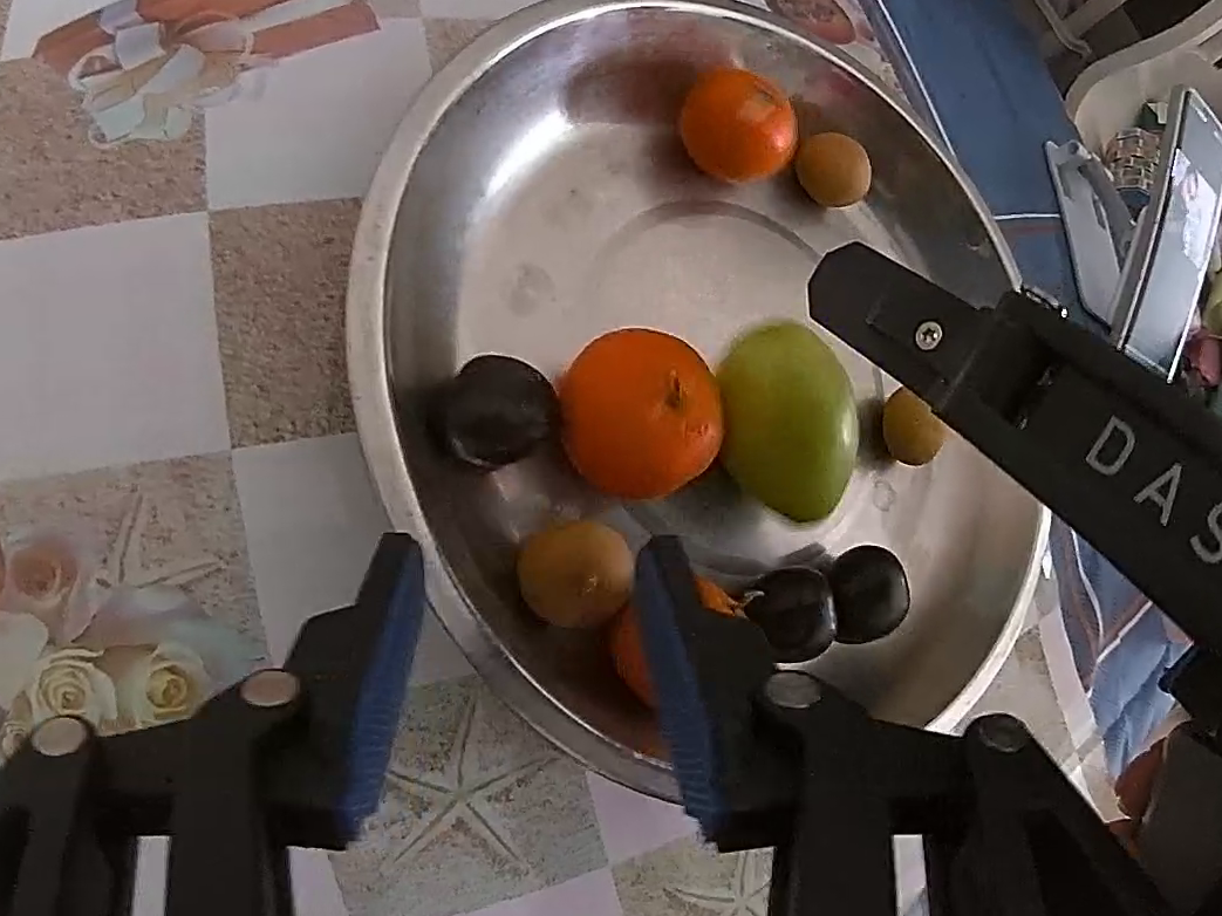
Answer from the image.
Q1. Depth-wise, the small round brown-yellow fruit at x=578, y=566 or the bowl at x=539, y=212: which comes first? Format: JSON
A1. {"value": "small round brown-yellow fruit"}

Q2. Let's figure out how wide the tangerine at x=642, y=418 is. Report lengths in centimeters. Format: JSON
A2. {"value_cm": 3.7}

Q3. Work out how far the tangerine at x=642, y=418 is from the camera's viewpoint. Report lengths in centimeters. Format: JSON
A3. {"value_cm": 15.5}

